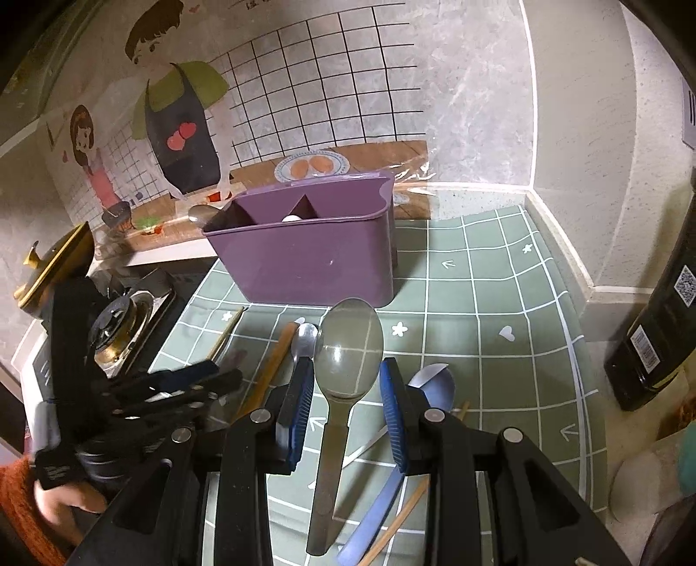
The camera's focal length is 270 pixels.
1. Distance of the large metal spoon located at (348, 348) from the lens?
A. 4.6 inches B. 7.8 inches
A. 4.6 inches
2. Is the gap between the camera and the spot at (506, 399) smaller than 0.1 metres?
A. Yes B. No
B. No
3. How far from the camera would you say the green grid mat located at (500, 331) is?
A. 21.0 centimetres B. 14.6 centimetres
A. 21.0 centimetres
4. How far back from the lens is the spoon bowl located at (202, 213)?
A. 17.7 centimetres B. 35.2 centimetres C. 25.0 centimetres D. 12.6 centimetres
C. 25.0 centimetres
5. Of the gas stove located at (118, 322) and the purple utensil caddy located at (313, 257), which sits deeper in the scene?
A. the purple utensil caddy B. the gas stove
B. the gas stove
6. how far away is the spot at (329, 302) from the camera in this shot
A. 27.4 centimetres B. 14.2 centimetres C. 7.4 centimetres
A. 27.4 centimetres
